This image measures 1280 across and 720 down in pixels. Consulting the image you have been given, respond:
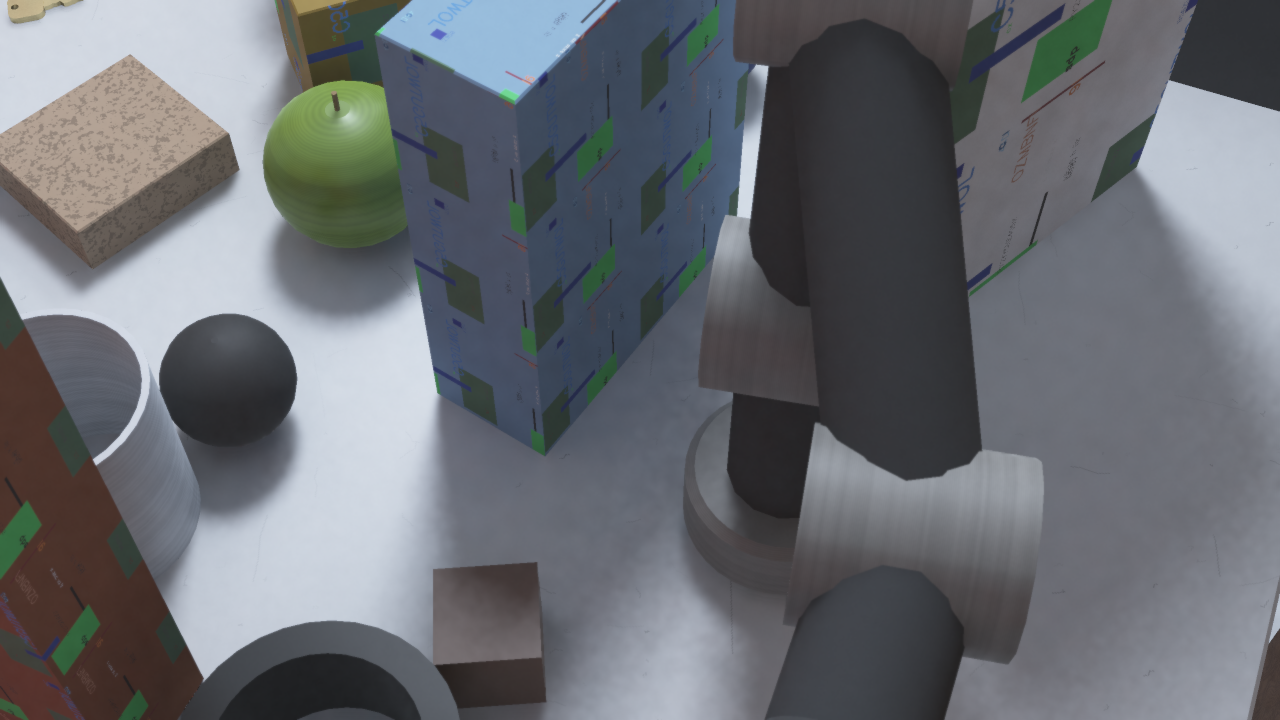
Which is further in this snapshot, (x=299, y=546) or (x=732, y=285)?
(x=299, y=546)

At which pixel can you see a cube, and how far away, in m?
(489, 634), 0.603 m

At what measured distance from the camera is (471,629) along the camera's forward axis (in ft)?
1.981

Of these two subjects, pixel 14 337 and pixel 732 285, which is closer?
pixel 14 337

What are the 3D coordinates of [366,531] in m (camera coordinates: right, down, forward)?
(-0.114, 0.071, 0.674)

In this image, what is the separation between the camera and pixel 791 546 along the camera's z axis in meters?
0.630

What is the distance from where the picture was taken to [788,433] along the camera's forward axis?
1.932 feet

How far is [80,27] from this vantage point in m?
0.853

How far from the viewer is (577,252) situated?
0.622 meters

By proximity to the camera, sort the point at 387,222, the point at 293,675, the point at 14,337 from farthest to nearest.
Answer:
the point at 387,222, the point at 293,675, the point at 14,337

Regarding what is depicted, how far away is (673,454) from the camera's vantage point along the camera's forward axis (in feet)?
2.286

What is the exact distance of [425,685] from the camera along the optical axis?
582mm

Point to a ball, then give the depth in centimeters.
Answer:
(228, 380), 65.7 centimeters

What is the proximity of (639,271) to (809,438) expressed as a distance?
0.132 metres

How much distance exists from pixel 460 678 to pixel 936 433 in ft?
0.751

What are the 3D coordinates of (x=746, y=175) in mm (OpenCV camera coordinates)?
(52, -90, 792)

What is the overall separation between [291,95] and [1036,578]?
438 mm

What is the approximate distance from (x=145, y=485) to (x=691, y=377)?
0.238 m

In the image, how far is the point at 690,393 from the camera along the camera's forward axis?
715mm
